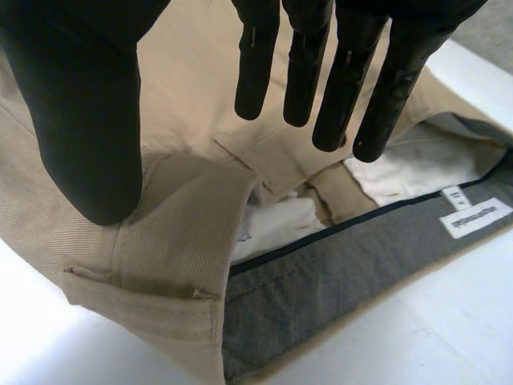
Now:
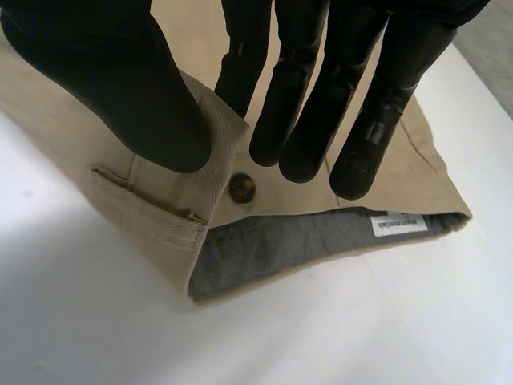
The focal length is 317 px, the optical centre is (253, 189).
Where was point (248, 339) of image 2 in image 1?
out of view
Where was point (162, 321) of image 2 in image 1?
out of view
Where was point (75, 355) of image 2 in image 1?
out of view
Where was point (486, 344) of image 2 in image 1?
out of view
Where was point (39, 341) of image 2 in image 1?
out of view
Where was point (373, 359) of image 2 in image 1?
out of view
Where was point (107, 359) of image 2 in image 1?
out of view
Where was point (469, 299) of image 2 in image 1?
out of view
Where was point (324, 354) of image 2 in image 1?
out of view
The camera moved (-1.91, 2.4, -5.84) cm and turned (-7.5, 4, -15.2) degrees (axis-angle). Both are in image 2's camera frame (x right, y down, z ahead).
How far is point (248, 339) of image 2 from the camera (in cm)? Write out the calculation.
In image 1: out of view, so can't triangulate
Estimated depth ~ 19.1 cm
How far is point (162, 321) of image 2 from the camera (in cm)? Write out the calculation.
In image 1: out of view, so can't triangulate
Estimated depth ~ 17.4 cm
